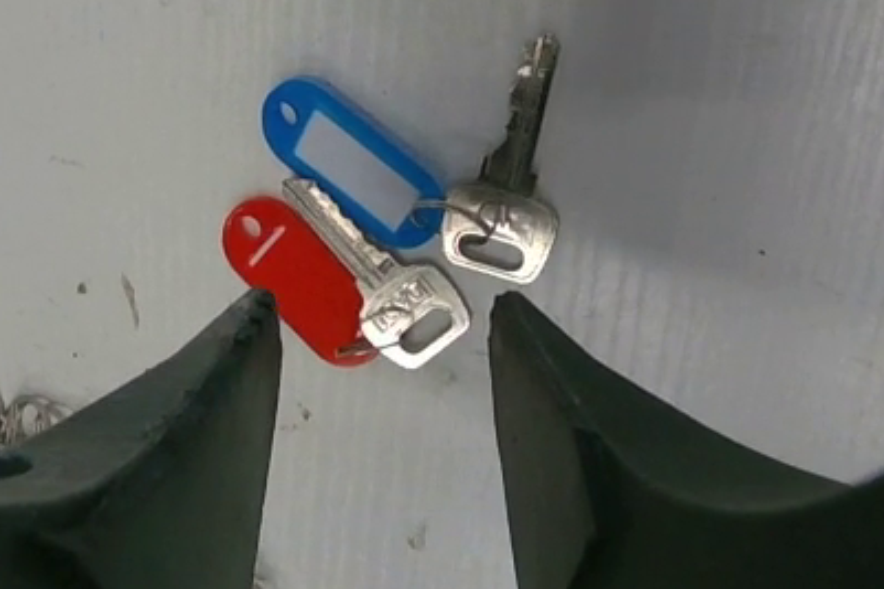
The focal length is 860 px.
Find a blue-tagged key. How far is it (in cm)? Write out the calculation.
Pixel: (318, 133)
Edges: (271, 91), (437, 233)
Apparent size = √((437 - 271)² + (233 - 91)²) = 218 px
Physical size ≈ 4.9 cm
Distance = focal length · physical size / apparent size = 860 · 4.9 / 218 = 19.3 cm
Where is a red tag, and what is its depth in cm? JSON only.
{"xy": [274, 250], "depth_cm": 20.6}
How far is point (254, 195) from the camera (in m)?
0.206
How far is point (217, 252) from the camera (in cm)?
21.5
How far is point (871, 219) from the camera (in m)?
0.157
